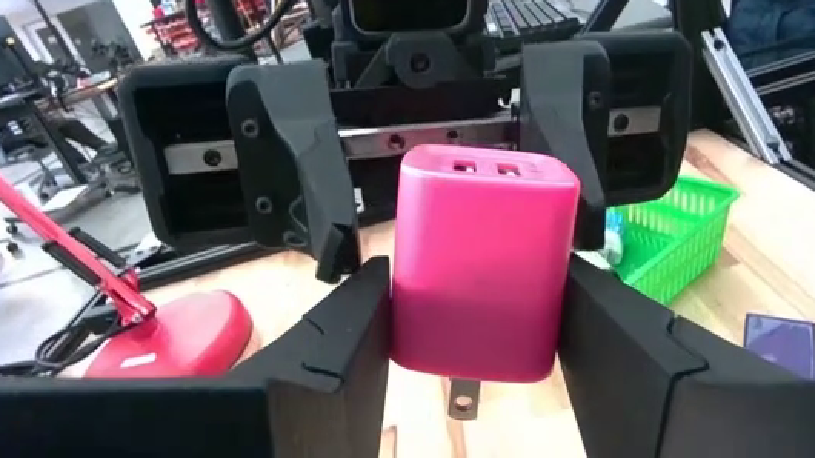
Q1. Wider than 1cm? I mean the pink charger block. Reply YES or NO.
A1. YES

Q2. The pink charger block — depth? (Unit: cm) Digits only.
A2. 8.8

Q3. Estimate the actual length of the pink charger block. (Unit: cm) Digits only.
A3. 4.4

